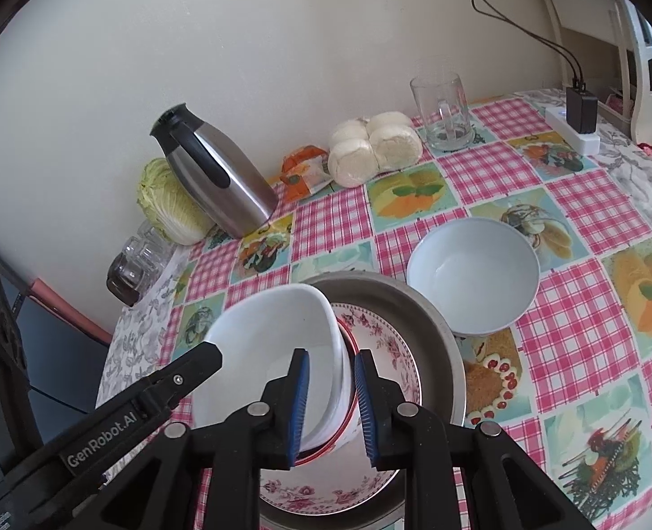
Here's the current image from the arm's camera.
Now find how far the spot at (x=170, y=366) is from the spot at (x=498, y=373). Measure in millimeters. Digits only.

239

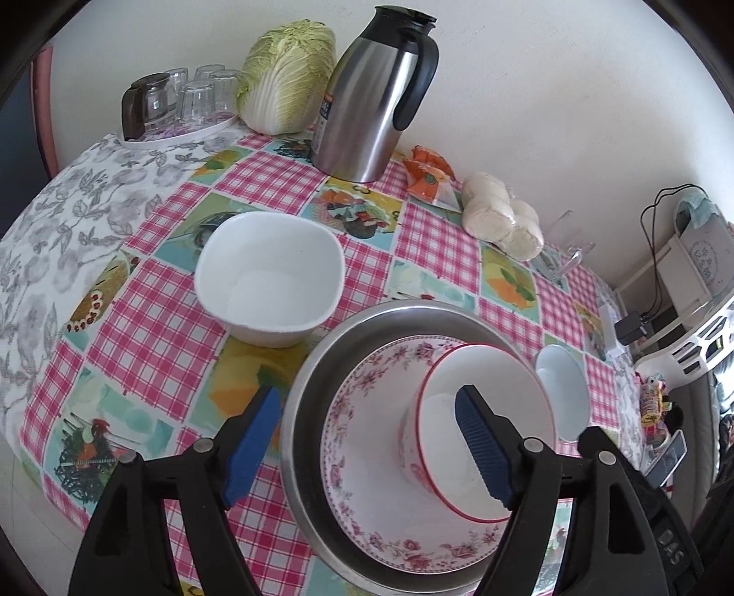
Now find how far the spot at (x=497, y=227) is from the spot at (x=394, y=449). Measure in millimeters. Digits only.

345

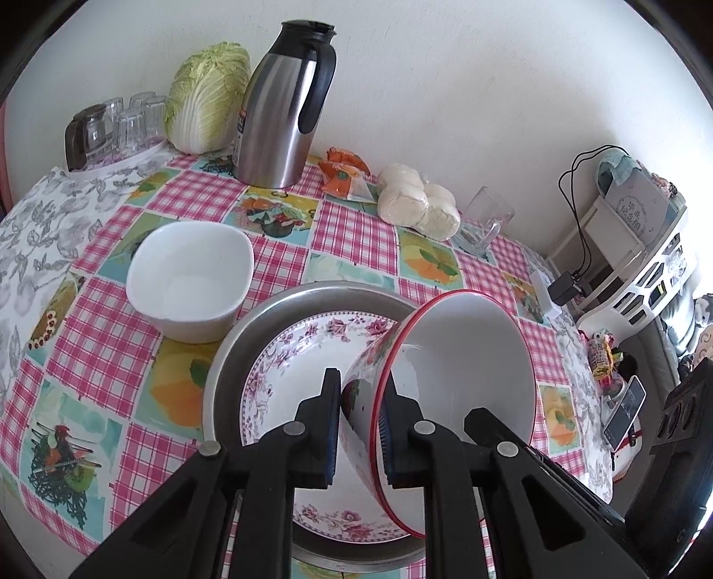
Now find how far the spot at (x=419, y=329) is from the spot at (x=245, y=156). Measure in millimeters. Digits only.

374

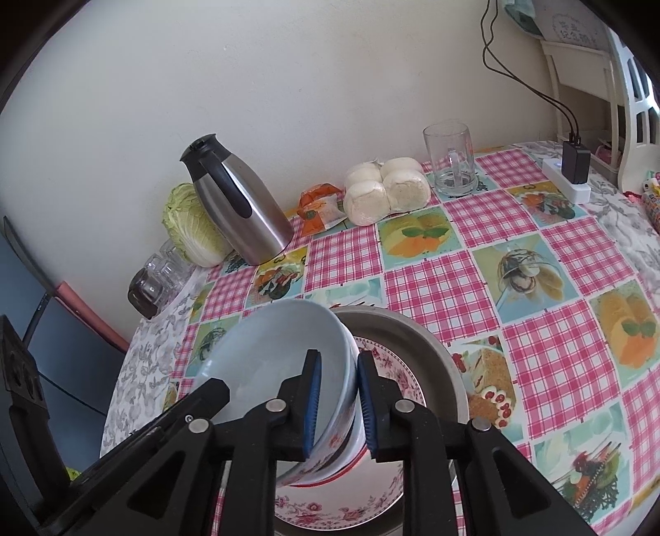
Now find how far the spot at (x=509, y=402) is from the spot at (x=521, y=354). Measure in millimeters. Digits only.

52

